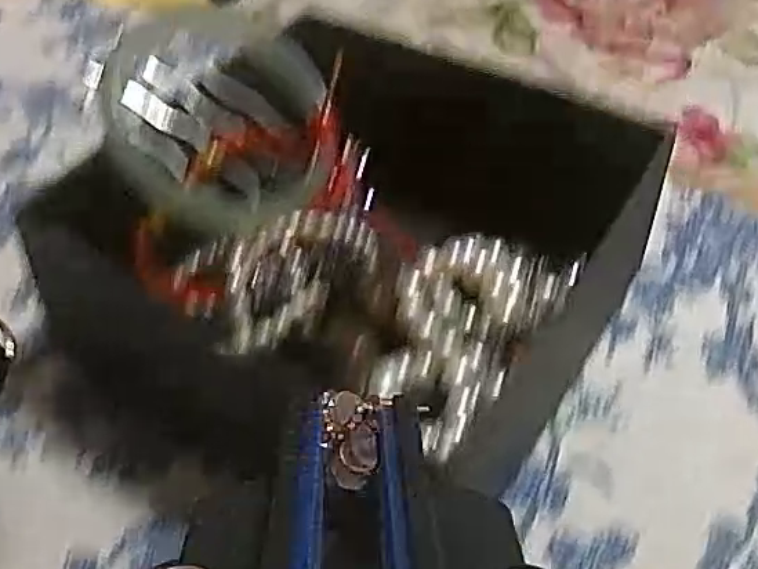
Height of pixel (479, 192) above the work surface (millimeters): 18
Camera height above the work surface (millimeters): 184
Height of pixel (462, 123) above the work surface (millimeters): 38
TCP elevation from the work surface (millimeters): 73
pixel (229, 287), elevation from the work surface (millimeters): 28
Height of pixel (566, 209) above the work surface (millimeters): 24
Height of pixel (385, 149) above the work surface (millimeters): 21
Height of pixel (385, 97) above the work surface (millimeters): 38
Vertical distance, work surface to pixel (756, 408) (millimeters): 0
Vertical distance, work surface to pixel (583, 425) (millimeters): 0
